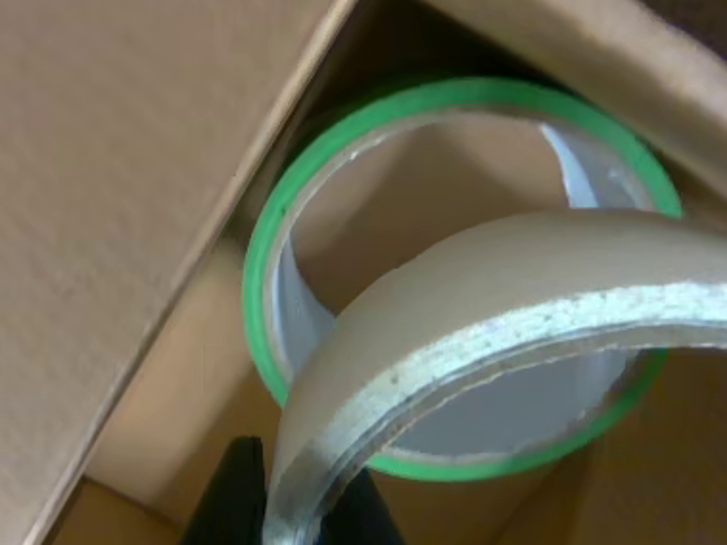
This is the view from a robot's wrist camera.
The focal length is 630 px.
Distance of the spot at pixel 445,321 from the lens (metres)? Approx. 0.073 m
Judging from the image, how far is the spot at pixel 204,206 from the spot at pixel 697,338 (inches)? Approx. 2.3 in
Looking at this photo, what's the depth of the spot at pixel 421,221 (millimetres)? Approx. 177 mm
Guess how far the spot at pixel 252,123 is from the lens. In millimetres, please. Approx. 69 mm
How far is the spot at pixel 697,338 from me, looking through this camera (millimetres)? Approx. 72 mm
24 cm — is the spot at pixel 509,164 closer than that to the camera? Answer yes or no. Yes
